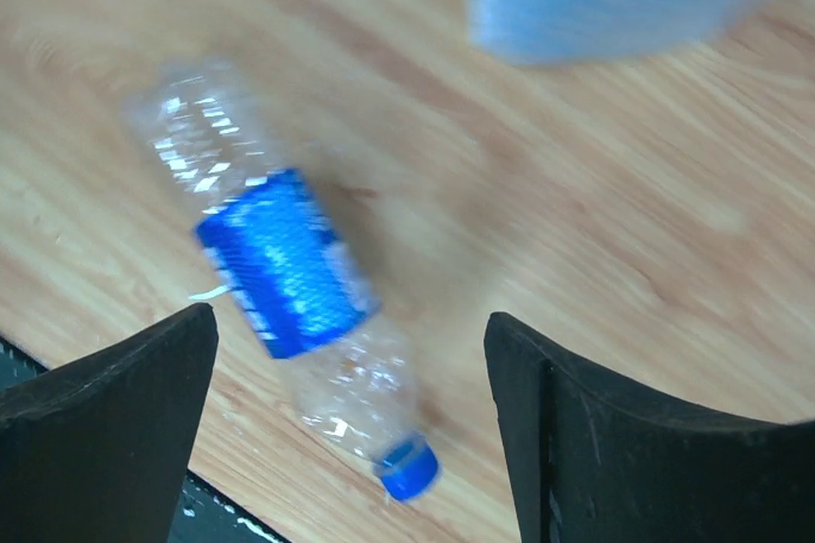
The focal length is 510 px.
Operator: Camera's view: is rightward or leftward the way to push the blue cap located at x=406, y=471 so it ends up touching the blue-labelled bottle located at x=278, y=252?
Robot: leftward
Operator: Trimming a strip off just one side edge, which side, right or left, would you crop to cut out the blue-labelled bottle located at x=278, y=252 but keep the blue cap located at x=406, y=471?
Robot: left
